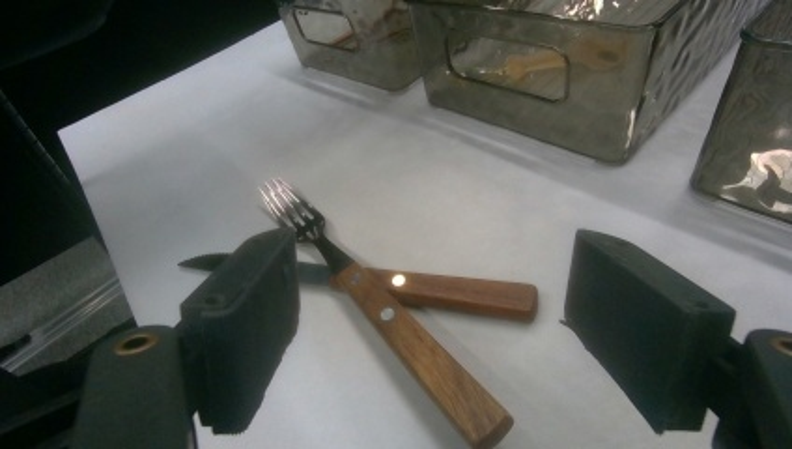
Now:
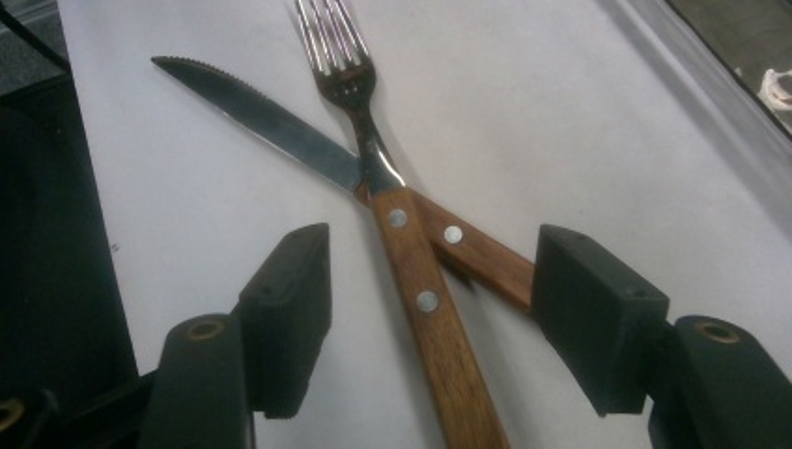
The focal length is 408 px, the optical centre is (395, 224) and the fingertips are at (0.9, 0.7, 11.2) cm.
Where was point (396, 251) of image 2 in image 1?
[360, 296]
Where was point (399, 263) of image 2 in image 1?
[364, 302]
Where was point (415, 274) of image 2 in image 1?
[375, 302]
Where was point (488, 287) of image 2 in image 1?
[441, 307]
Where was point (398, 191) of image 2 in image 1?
[351, 264]
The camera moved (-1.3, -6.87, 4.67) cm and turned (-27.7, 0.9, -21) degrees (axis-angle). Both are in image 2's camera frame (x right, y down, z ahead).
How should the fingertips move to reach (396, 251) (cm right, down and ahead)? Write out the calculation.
Same point in image 1: (360, 296)
Lens distortion: small
Corrected for the turn = (360, 296) rotated by (27.7, -0.9, 21) degrees = (365, 79)
Disparity in y = 79 - 251 = -172 px
Pixels from centre = 79 - 224 = -145 px
Depth = (focal length * move down - pixels from centre * move ahead) / disparity = (408 * (-6.87) - (-145) * 4.67) / (-172) = (-2802.96 - (-677.15)) / (-172) = -2125.81 / (-172) = 12.4 cm
Right of the camera = (x - centre x) * depth / focal length = (396 - 395) * 12.4 / 408 = 0.0 cm
Down from the camera = (y - centre y) * depth / focal length = (251 - 224) * 12.4 / 408 = 0.8 cm
From the fingertips = (right, down, depth) - fingertips = (0.0, 0.8, 12.4) - (0.9, 0.7, 11.2) = (-0.9, 0.1, 1.2) cm
Between the fingers? maybe
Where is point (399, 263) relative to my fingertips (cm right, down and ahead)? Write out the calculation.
Same point in image 1: (364, 302)
Lens distortion: small
Corrected for the turn = (364, 302) rotated by (27.7, -0.9, 21) degrees = (367, 86)
Disparity in y = 86 - 263 = -177 px
Pixels from centre = 86 - 224 = -138 px
Depth = (focal length * move down - pixels from centre * move ahead) / disparity = (408 * (-6.87) - (-138) * 4.67) / (-177) = (-2802.96 - (-644.46)) / (-177) = -2158.5 / (-177) = 12.2 cm
Right of the camera = (x - centre x) * depth / focal length = (399 - 395) * 12.2 / 408 = 0.1 cm
Down from the camera = (y - centre y) * depth / focal length = (263 - 224) * 12.2 / 408 = 1.2 cm
From the fingertips = (right, down, depth) - fingertips = (0.1, 1.2, 12.2) - (0.9, 0.7, 11.2) = (-0.8, 0.5, 1.0) cm
Between the fingers? maybe
